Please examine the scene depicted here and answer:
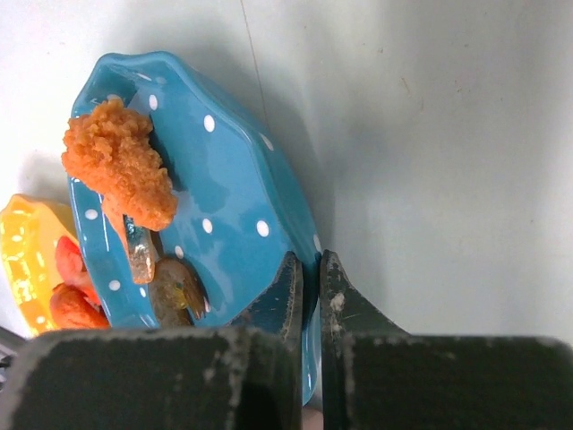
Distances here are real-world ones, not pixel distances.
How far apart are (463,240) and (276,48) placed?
0.109 meters

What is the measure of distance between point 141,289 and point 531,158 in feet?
0.730

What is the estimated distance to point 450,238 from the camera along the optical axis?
0.141 metres

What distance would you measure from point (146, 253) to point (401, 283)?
138mm

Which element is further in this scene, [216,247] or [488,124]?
[216,247]

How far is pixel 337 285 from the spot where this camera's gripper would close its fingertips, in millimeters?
44

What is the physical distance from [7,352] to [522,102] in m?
0.672

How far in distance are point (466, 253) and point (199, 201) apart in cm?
12.3

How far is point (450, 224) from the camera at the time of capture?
0.459 feet

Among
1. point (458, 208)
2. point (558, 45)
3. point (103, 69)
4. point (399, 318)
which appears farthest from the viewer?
point (103, 69)

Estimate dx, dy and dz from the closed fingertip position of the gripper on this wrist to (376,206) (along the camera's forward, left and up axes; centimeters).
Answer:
(0.7, -2.6, 2.1)

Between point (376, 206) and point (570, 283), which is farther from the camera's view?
point (376, 206)

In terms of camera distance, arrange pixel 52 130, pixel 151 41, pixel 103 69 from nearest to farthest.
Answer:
pixel 103 69, pixel 151 41, pixel 52 130

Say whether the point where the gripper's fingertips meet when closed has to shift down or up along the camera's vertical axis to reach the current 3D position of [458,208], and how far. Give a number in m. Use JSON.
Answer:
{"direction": "up", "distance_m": 0.020}

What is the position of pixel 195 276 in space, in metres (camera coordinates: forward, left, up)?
(0.210, 0.048, -0.033)

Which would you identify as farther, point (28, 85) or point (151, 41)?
point (28, 85)

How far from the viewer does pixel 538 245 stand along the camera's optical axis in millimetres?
124

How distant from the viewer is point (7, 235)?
0.352 m

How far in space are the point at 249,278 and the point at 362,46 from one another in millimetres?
111

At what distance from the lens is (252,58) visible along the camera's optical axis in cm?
17.2

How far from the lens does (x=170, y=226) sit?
0.212 meters

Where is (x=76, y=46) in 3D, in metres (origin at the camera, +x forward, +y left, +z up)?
(0.248, 0.130, 0.105)

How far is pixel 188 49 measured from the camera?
0.193m

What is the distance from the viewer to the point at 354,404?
0.032 metres

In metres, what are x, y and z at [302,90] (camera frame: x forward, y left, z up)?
(0.162, -0.007, 0.052)

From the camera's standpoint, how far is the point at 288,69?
16.3 cm

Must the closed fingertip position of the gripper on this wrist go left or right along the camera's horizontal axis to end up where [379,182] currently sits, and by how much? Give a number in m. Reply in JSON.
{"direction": "right", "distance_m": 0.027}
